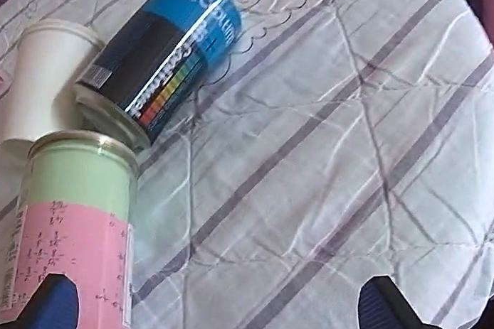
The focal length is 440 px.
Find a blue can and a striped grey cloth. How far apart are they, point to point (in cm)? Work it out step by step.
Blue can: pixel (186, 29), depth ≈ 25.8 cm
Striped grey cloth: pixel (356, 145), depth ≈ 23.3 cm
Difference across the image ≈ 11.9 cm
Depth difference = 25.8 − 23.3 = 2.5 cm
Total distance = √(difference across the image² + depth difference²) = √(11.9² + 2.5²) = 12.2 cm
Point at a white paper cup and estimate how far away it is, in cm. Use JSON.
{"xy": [55, 48], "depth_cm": 28.2}
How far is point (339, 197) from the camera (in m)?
0.220
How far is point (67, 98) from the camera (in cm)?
27.7
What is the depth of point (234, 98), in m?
0.281
